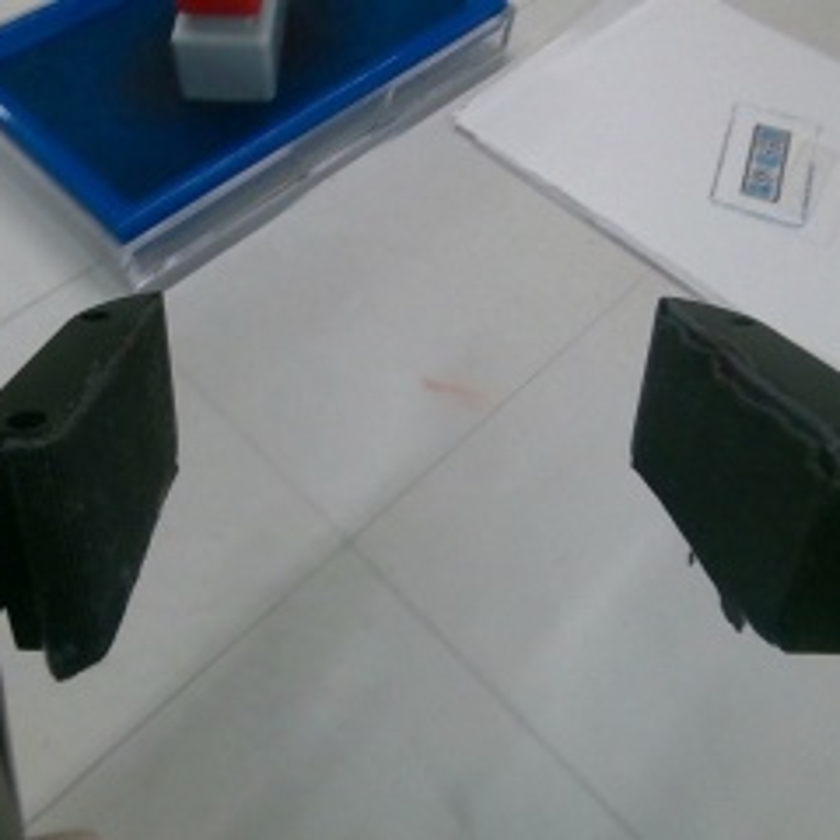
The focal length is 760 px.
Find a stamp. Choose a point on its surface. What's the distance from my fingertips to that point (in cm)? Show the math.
Where the fingertips would meet: pixel (390, 387), depth: about 10.8 cm
Stamp: pixel (229, 47), depth: about 17.8 cm
Forward = object depth - fingertip depth = 17.8 - 10.8 = 7.0 cm
Right of the fingertips: about -3.5 cm
Down from the fingertips: about -8.3 cm
Straight-line distance = sqrt(forward^2 + right^2 + down^2) = sqrt(7.0^2 + (-3.5)^2 + (-8.3)^2) = 11.4 cm
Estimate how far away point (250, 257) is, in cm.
18.5
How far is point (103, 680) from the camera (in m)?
0.134
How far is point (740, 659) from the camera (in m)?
0.140
